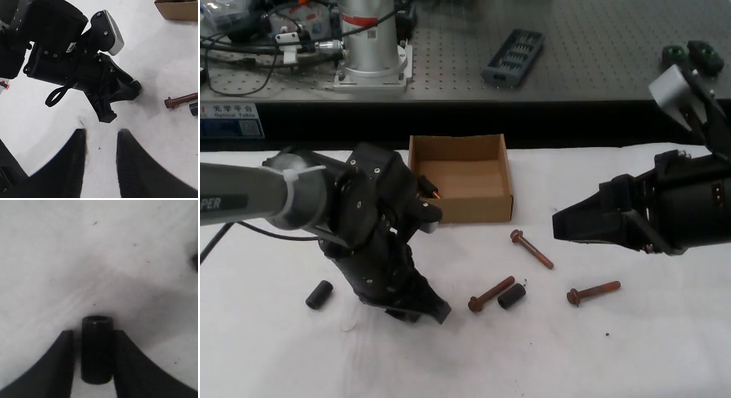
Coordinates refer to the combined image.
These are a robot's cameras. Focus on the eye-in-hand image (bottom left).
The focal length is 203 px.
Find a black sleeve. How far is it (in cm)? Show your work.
Position in the image: (97, 348)
Edges: (96, 384), (97, 315)
Span in pixels = sqrt((97 - 96)^2 + (384 - 315)^2) = 69 px
Actual span ≈ 3.7 cm
Distance = focal length * actual span / span in pixels = 203 * 3.7 / 69 = 10.9 cm
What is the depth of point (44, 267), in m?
0.122
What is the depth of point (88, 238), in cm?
12.2
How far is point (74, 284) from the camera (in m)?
0.124
